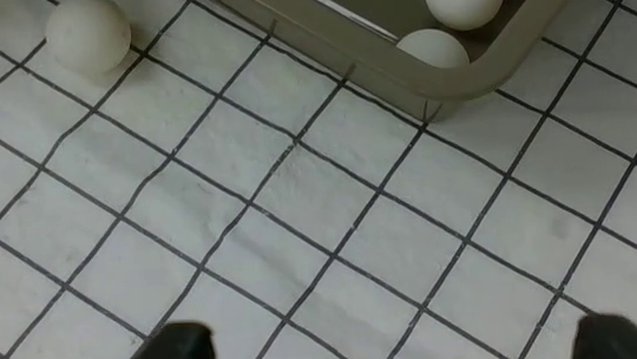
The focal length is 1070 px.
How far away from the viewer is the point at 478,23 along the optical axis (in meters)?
0.532

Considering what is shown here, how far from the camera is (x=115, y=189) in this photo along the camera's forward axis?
1.719 feet

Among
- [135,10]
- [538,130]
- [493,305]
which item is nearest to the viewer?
[493,305]

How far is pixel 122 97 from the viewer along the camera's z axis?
1.795 feet

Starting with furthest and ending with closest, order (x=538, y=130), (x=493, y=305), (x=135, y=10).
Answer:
1. (x=135, y=10)
2. (x=538, y=130)
3. (x=493, y=305)

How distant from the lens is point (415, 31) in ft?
1.696

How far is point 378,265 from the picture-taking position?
1.638 feet

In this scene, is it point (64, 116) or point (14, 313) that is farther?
point (64, 116)

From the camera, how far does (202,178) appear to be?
1.720ft

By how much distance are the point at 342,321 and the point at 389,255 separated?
3.9 cm

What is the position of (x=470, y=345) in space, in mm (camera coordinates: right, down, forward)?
(68, 74, 480)

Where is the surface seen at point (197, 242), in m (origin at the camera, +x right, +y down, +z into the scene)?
(-0.057, 0.030, 0.509)

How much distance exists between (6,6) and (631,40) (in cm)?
33.2

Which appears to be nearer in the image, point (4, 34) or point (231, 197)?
point (231, 197)

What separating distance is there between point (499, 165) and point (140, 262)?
177mm

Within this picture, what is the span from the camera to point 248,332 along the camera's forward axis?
1.598 ft

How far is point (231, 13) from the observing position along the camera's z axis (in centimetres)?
56.7

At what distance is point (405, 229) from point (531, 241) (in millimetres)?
59

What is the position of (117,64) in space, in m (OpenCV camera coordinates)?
(-0.103, -0.059, 0.552)

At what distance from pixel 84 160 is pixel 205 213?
0.224 ft

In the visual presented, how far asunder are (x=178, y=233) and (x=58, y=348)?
74 mm

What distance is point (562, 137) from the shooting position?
526 millimetres
